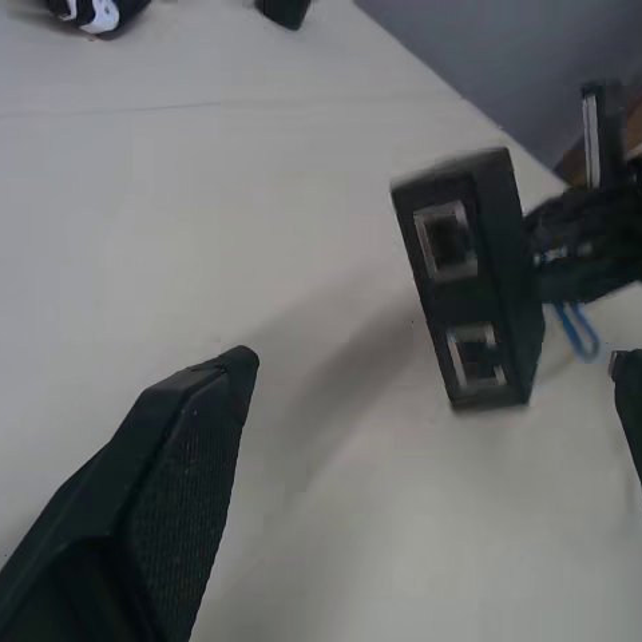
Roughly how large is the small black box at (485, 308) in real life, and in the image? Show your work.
Real size ≈ 5.9 cm
Edge pixels: (447, 163), (511, 404)
Size in pixels = √((511 - 447)² + (404 - 163)²) = 249 px
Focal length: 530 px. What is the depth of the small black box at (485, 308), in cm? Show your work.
Depth = focal length · real size / size in pixels = 530 · 5.9 / 249 = 12.6 cm
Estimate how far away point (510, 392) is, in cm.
12.8
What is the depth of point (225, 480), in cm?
8.6
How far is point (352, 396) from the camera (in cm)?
23.1
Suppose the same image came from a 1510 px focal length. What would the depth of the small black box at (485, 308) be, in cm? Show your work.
Depth = focal length · real size / size in pixels = 1510 · 5.9 / 249 = 35.8 cm
